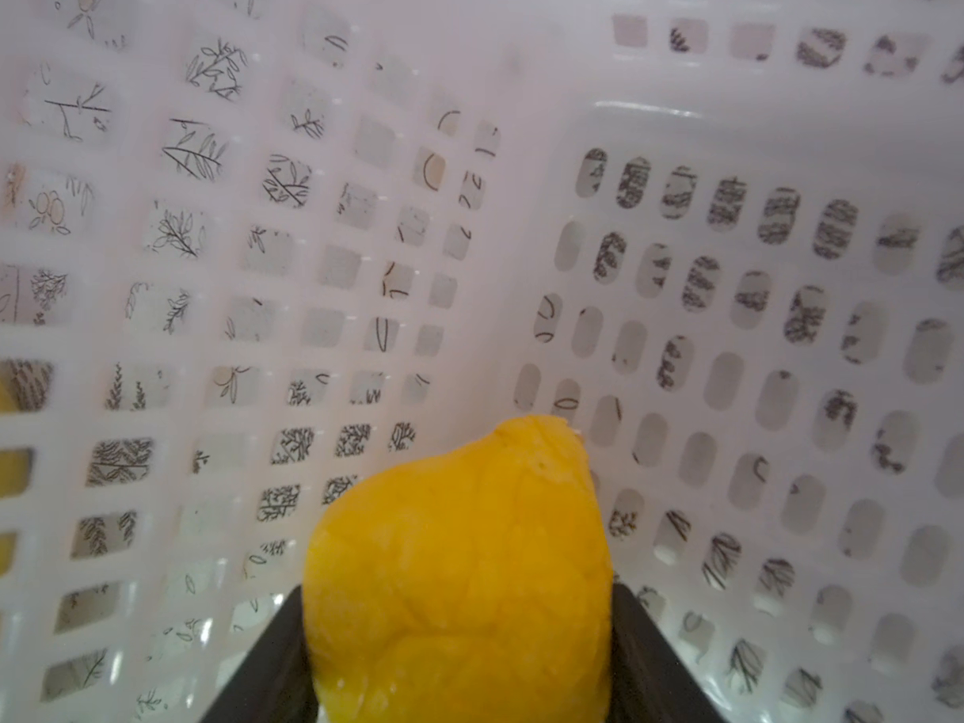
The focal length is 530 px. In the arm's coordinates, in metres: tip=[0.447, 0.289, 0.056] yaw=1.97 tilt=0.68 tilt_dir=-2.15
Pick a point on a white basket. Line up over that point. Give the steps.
White basket: at (287, 182)
Where the gripper would land: (458, 618)
Offset right in the picture: about -0.016 m
Offset up in the picture: about 0.068 m
Picture right, in the arm's axes = (cos(yaw), sin(yaw)) = (cos(1.97), sin(1.97)) = (-0.389, 0.921)
Picture up, in the arm's axes = (-sin(yaw), cos(yaw)) = (-0.921, -0.389)
Move = offset right * picture right + offset up * picture up = -0.016 * (-0.389, 0.921) + 0.068 * (-0.921, -0.389) = (-0.056, -0.041) m
Target = tip + move = (0.447, 0.289) + (-0.056, -0.041) = (0.391, 0.248) m
Distance to move = sqrt((-0.056)^2 + (-0.041)^2) = 0.069 m
Lined up to begin with (within 0.02 m)? 0.069 >= 0.02, so no
